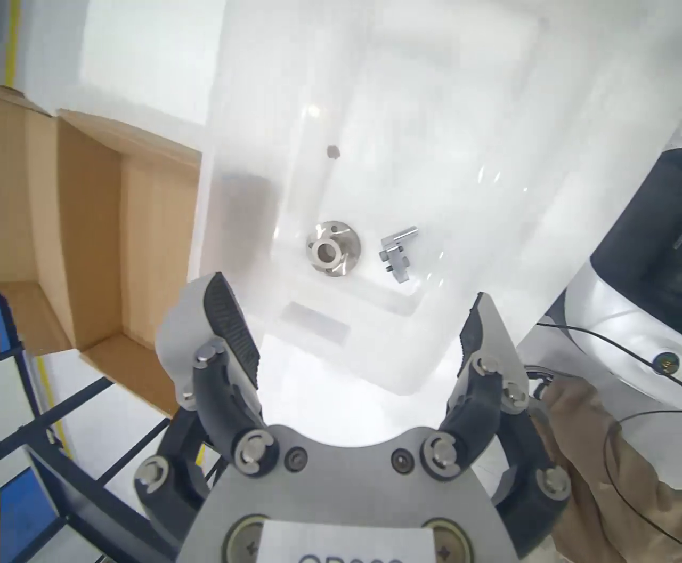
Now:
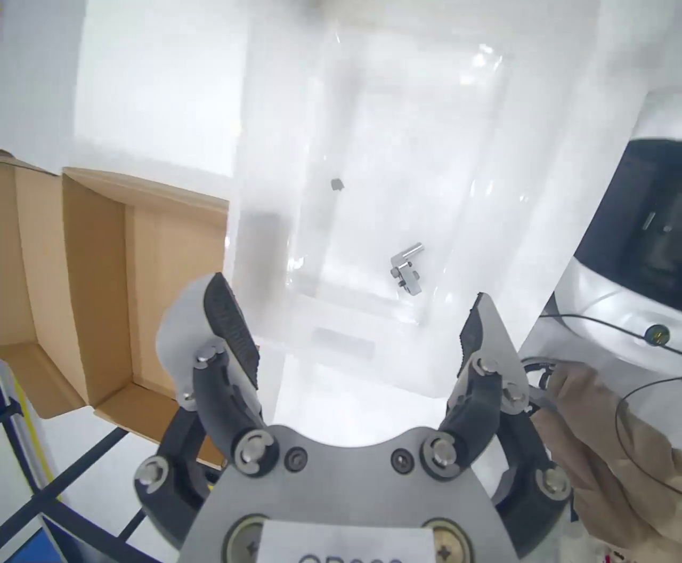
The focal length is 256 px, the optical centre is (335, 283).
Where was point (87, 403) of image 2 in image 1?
[74, 346]
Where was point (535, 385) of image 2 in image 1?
[530, 394]
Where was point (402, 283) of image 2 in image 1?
[389, 268]
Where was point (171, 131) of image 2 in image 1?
[168, 78]
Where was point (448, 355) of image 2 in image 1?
[426, 351]
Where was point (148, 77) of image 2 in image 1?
[151, 19]
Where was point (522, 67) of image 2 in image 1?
[556, 37]
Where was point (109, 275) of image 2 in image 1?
[102, 224]
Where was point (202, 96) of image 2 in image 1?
[201, 42]
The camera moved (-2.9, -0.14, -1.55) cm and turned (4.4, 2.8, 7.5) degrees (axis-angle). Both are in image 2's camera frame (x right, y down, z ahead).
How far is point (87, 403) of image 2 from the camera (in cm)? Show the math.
In image 1: (74, 346)
Lens distortion: too large to triangulate
Depth by eye: about 32.5 cm
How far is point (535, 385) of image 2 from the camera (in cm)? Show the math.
In image 1: (530, 394)
Lens distortion: too large to triangulate
Depth by eye: about 85.2 cm
